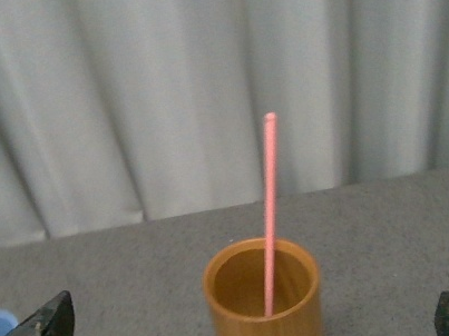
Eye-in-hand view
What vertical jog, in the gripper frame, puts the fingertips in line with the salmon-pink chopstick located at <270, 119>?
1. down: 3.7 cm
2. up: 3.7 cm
1. down: 3.7 cm

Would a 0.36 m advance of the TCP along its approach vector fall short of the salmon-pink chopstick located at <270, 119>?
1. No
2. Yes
1. No

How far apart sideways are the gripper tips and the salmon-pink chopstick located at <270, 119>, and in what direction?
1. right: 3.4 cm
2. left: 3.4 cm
1. right: 3.4 cm

